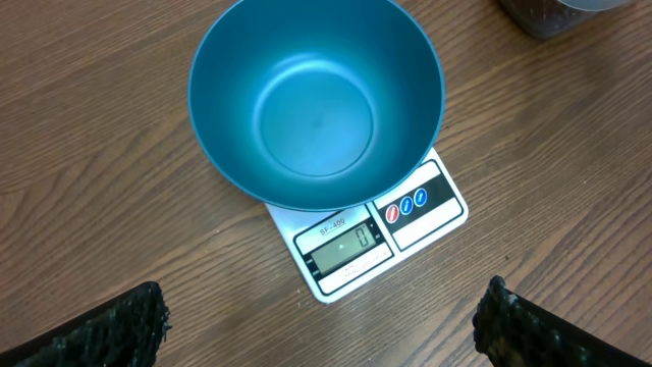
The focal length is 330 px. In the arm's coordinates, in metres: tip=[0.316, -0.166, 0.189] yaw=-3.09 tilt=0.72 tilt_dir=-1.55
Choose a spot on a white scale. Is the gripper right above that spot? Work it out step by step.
White scale: pixel (347, 244)
Where the gripper would land: (318, 282)
Gap right in the image ≈ 0.024 m
Gap up in the image ≈ 0.032 m
Image right, in the arm's axes = (cos(yaw), sin(yaw)) = (cos(-3.09), sin(-3.09)) = (-0.999, -0.052)
Image up, in the arm's axes = (-sin(yaw), cos(yaw)) = (0.052, -0.999)
Move = gap right × image right + gap up × image up = 0.024 × (-0.999, -0.052) + 0.032 × (0.052, -0.999) = (-0.022, -0.033) m
Goal = tip + move = (0.316, -0.166) + (-0.022, -0.033) = (0.294, -0.199) m
Length of the move = √((-0.022)² + (-0.033)²) = 0.040 m
Lined up (within 0.02 m)? 0.040 ≥ 0.02, so no
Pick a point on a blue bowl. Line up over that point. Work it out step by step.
Blue bowl: pixel (316, 83)
Where the gripper would land: (318, 282)
Gap right in the image ≈ -0.005 m
Gap up in the image ≈ 0.169 m
Image right, in the arm's axes = (cos(yaw), sin(yaw)) = (cos(-3.09), sin(-3.09)) = (-0.999, -0.052)
Image up, in the arm's axes = (-sin(yaw), cos(yaw)) = (0.052, -0.999)
Move = gap right × image right + gap up × image up = -0.005 × (-0.999, -0.052) + 0.169 × (0.052, -0.999) = (0.014, -0.169) m
Goal = tip + move = (0.316, -0.166) + (0.014, -0.169) = (0.330, -0.335) m
Length of the move = √(0.014² + (-0.169)²) = 0.170 m
Lined up before moving (within 0.02 m)? 0.170 ≥ 0.02, so no
